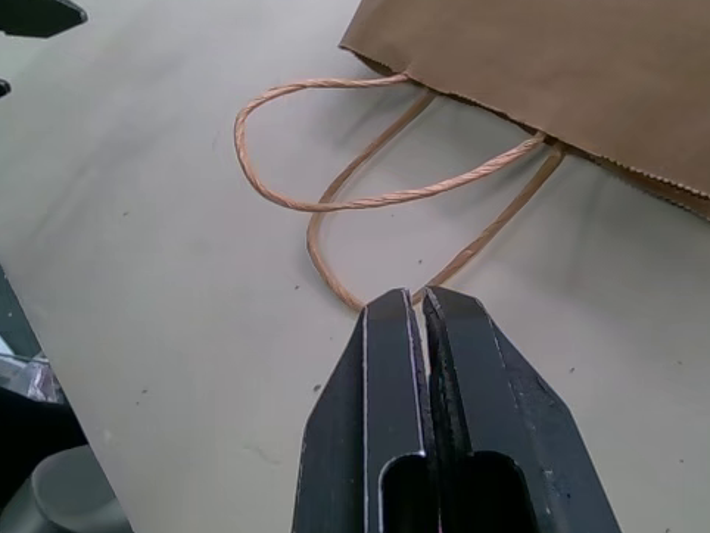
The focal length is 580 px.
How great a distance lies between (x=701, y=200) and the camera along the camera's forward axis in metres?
0.16

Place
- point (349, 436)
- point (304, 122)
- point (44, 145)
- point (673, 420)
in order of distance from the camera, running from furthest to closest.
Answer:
point (44, 145) > point (304, 122) > point (673, 420) > point (349, 436)

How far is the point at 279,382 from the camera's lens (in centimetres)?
20.4

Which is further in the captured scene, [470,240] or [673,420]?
[470,240]

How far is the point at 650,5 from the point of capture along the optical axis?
0.18 meters

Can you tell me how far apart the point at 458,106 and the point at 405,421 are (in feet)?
0.61

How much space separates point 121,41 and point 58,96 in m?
0.06

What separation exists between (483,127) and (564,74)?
0.118ft

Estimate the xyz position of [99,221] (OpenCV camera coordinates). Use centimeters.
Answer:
(-13.8, -2.4, 31.7)

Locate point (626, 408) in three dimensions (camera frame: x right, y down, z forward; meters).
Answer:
(0.070, 0.036, 0.147)

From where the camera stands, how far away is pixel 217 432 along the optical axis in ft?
0.68

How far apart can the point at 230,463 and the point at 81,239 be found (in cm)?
18.0

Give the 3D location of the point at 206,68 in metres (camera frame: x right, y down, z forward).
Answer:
(-0.087, -0.117, 0.344)

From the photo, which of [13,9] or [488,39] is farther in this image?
[13,9]

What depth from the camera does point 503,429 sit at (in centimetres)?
6.4

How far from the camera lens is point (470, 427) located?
6.4 centimetres

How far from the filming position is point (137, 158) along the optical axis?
33.1 cm

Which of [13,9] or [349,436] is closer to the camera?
[349,436]

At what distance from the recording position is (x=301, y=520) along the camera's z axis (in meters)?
0.06

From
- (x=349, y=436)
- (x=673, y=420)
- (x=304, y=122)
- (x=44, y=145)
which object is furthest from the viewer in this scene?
(x=44, y=145)

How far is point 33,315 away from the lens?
0.30m

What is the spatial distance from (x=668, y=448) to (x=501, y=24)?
15.7 cm

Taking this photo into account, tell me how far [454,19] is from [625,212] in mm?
110
